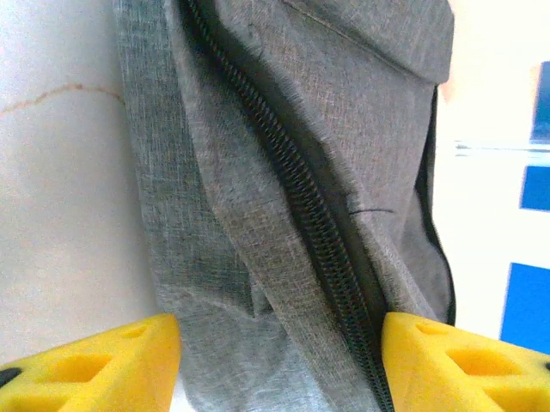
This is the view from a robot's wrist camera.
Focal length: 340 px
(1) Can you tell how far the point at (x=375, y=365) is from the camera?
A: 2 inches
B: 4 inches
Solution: B: 4 inches
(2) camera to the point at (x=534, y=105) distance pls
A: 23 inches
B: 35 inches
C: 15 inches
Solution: A: 23 inches
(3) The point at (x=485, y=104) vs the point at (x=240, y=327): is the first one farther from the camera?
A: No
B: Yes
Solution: B: Yes
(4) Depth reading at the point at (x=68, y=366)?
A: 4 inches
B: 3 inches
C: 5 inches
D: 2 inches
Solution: B: 3 inches
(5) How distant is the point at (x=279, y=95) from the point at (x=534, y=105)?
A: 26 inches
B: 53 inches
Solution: A: 26 inches
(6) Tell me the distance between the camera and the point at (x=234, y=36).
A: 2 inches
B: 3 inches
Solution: B: 3 inches
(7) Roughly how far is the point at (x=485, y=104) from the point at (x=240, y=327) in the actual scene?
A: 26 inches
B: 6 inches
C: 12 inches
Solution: A: 26 inches
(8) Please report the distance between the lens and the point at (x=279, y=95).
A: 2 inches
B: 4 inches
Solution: B: 4 inches
